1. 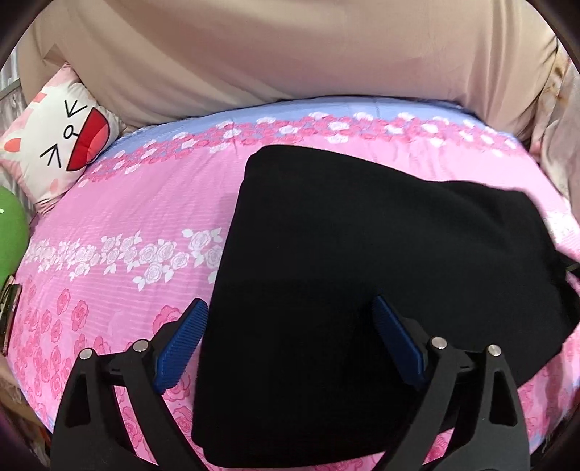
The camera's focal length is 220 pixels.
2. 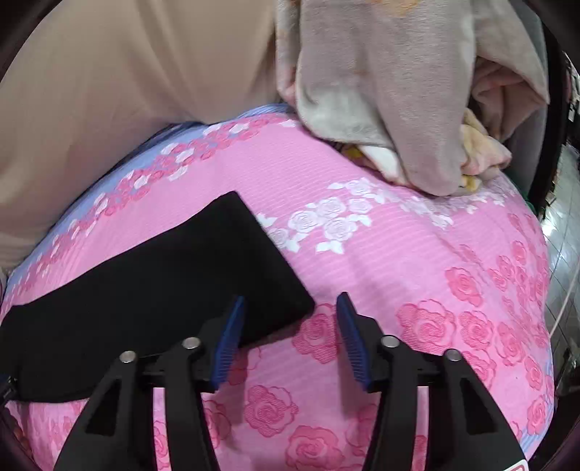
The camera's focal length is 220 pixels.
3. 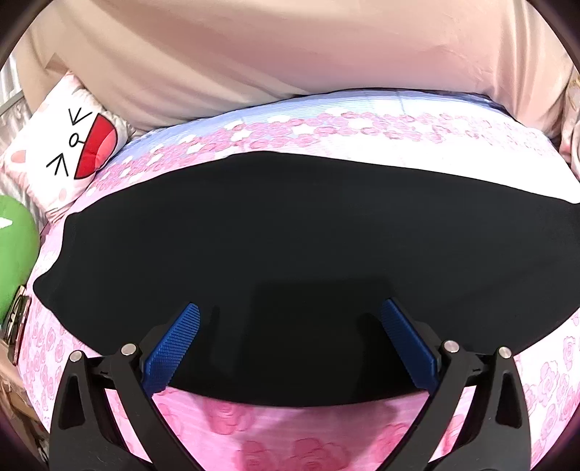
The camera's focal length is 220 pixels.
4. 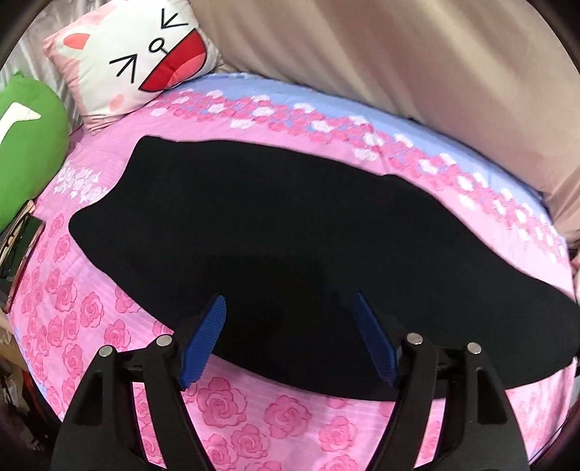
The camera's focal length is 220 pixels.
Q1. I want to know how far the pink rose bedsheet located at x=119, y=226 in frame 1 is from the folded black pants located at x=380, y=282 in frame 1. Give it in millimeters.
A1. around 306 millimetres

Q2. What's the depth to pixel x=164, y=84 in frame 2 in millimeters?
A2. around 282 millimetres

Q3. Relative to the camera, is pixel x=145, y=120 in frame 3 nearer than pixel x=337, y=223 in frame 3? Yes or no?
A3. no

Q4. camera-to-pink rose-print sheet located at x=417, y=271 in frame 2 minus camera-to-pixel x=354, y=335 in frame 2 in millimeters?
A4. around 50 millimetres

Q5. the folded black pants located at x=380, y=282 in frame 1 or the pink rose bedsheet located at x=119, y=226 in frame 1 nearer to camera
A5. the folded black pants

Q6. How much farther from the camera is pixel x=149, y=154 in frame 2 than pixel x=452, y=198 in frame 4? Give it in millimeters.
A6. 113 millimetres

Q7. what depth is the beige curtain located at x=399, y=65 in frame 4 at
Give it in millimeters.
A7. around 262 millimetres

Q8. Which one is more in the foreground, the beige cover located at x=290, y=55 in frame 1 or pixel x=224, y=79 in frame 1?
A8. the beige cover located at x=290, y=55 in frame 1

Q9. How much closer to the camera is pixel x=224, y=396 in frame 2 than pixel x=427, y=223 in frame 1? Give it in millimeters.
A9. 32 millimetres

